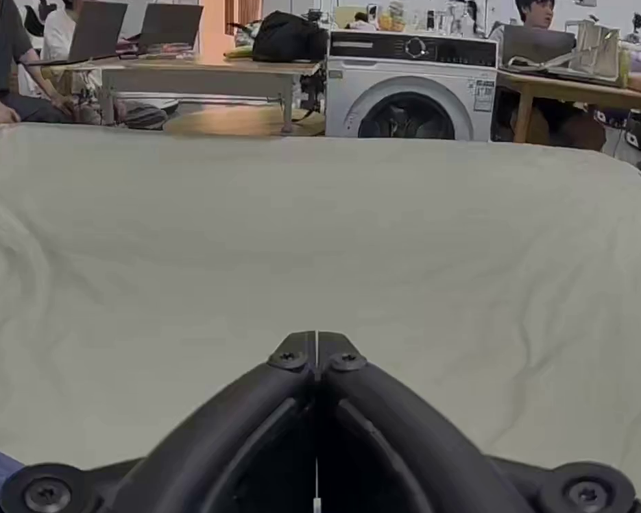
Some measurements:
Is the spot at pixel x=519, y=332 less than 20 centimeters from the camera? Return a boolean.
False

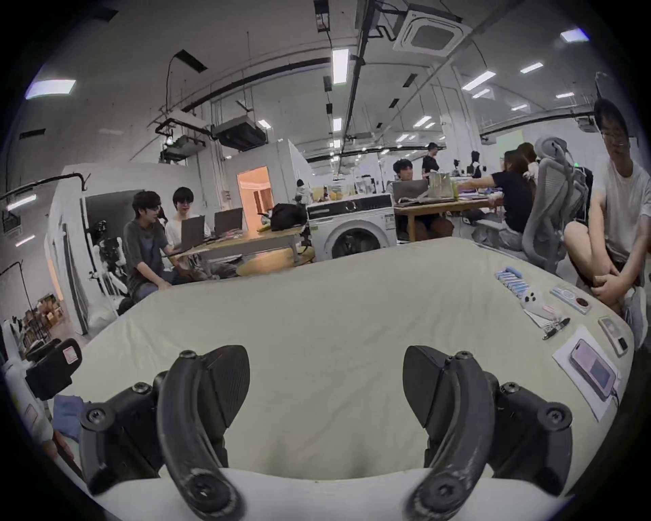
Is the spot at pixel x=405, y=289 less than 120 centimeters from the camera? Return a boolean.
True

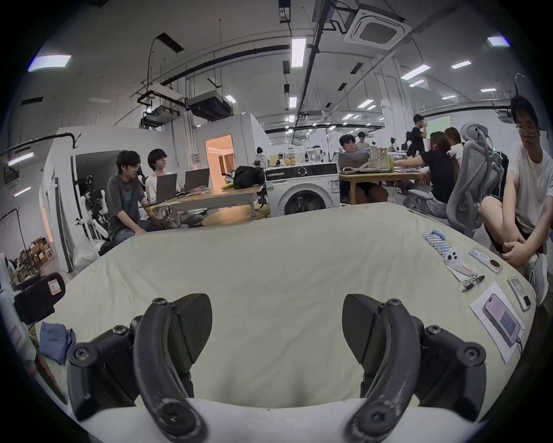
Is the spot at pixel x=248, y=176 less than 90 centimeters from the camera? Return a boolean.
False

